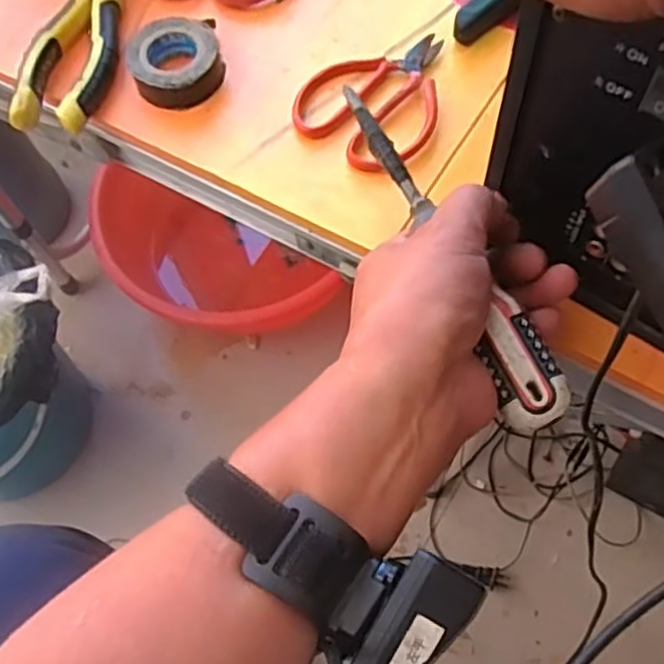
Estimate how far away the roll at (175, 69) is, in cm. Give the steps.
Endpoints: (125, 63), (225, 63)
True size: about 6.0 cm
Apparent size = 225 - 125 = 100 px
Focal length: about 710 px
Distance = focal length * true size / apparent size = 710 * 6.0 / 100 = 42.6 cm
